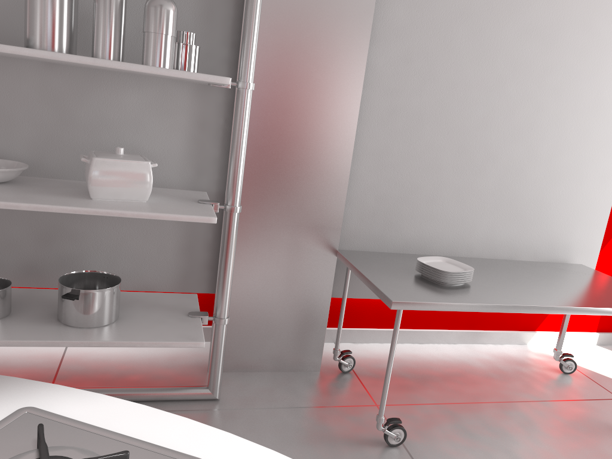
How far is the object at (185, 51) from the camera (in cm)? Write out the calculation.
Edges: (188, 31), (185, 71)
Actual span ≈ 15.6 cm
Apparent span = sqrt((188 - 185)^2 + (71 - 31)^2) = 40 px
Focal length ≈ 530 px
Depth = focal length * actual span / apparent span = 530 * 15.6 / 40 = 206.7 cm
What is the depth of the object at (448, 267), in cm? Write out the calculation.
Edges: (416, 262), (473, 268)
Actual span ≈ 26.1 cm
Apparent span = sqrt((473 - 416)^2 + (268 - 262)^2) = 57 px
Depth = focal length * actual span / apparent span = 530 * 26.1 / 57 = 242.7 cm
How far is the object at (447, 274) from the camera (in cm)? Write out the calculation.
Edges: (415, 269), (472, 277)
Actual span ≈ 26.5 cm
Apparent span = sqrt((472 - 415)^2 + (277 - 269)^2) = 58 px
Depth = focal length * actual span / apparent span = 530 * 26.5 / 58 = 242.2 cm
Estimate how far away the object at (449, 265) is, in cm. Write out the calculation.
Edges: (419, 257), (472, 271)
Actual span ≈ 25.5 cm
Apparent span = sqrt((472 - 419)^2 + (271 - 257)^2) = 55 px
Depth = focal length * actual span / apparent span = 530 * 25.5 / 55 = 245.7 cm
